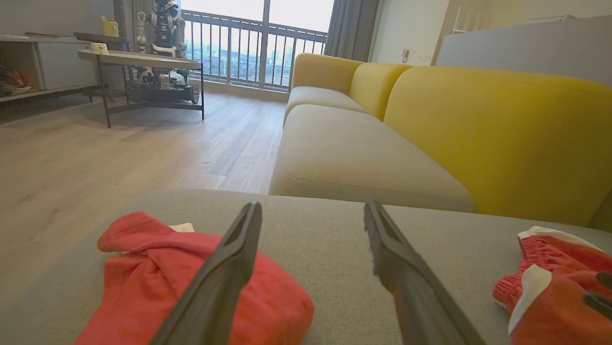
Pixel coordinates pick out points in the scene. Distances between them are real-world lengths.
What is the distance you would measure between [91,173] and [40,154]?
0.380 m

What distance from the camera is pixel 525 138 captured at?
64.2cm

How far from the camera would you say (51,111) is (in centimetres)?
195.1

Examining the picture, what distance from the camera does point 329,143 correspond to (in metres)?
0.876

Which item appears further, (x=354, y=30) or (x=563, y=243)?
(x=354, y=30)

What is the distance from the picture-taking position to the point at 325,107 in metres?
1.605

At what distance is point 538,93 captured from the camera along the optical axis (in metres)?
0.641

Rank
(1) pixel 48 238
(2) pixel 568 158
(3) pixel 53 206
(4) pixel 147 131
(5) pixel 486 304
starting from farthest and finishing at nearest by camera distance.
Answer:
(4) pixel 147 131
(3) pixel 53 206
(1) pixel 48 238
(2) pixel 568 158
(5) pixel 486 304

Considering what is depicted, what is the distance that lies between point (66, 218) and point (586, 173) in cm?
158.0

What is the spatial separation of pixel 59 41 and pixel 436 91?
2.557 m

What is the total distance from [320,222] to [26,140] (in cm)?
189.4

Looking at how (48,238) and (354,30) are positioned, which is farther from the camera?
(354,30)

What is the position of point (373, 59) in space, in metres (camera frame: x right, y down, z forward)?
(0.832, -1.374, 3.233)

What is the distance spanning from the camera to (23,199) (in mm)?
944

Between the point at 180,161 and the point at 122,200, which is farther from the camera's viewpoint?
the point at 180,161

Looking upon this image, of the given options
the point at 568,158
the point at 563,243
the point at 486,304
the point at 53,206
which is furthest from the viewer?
the point at 53,206

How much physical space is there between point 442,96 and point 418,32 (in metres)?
1.327

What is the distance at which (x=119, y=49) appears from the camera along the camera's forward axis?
2.478m

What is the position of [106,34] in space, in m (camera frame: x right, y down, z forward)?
(-1.857, -1.280, 2.452)

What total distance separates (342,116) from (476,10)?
48.13 inches

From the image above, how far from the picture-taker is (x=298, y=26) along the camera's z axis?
3.660 m

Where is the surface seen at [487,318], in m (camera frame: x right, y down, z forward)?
(0.196, 0.157, 0.263)

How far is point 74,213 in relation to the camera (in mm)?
920
